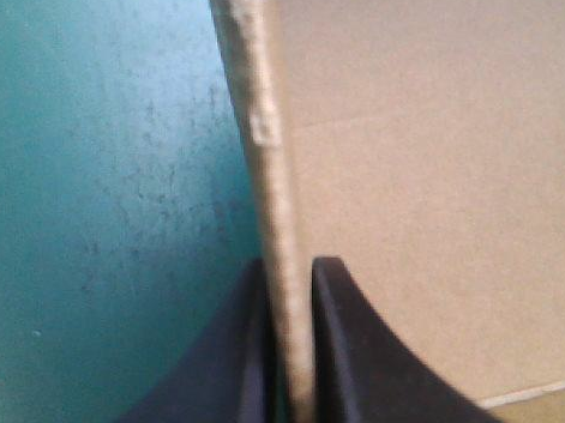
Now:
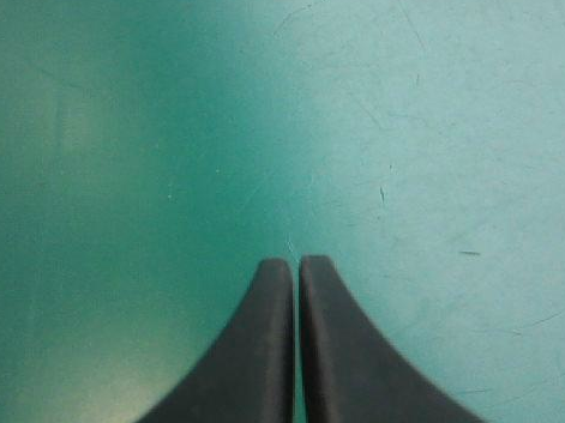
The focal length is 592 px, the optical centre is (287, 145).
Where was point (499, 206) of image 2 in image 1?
out of view
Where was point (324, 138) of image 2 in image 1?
out of view
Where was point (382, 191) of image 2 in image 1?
out of view
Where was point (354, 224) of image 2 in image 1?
out of view
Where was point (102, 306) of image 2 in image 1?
out of view
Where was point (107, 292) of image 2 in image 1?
out of view
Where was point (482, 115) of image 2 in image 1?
out of view
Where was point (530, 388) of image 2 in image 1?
out of view
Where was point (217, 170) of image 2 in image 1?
out of view
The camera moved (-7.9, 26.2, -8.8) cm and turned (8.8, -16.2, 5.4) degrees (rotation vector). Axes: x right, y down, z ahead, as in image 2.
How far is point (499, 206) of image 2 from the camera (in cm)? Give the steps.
In image 1: out of view, so can't triangulate
Estimated depth ≈ 30.0 cm
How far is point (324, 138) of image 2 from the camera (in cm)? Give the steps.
In image 1: out of view, so can't triangulate
Estimated depth ≈ 32.7 cm
